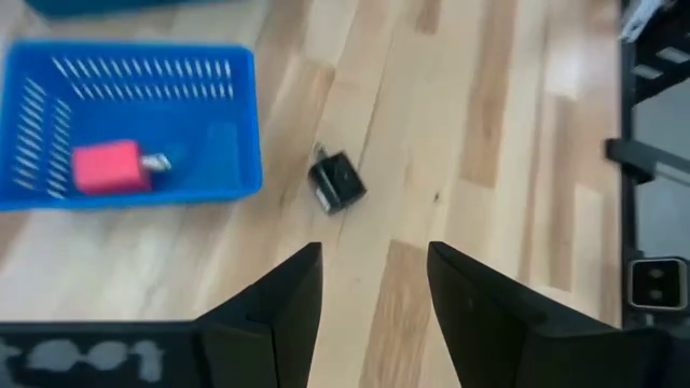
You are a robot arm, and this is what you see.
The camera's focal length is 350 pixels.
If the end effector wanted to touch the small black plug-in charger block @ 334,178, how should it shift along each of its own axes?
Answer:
Left: 2.0 cm, down: 2.2 cm, forward: 16.1 cm
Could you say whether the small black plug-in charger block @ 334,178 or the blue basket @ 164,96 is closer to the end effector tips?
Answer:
The small black plug-in charger block
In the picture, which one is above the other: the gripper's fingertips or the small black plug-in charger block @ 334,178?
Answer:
The small black plug-in charger block @ 334,178
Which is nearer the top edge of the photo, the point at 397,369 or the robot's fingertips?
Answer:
The robot's fingertips
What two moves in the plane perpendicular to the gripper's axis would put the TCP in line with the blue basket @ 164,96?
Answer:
Left: 16.0 cm, up: 3.6 cm
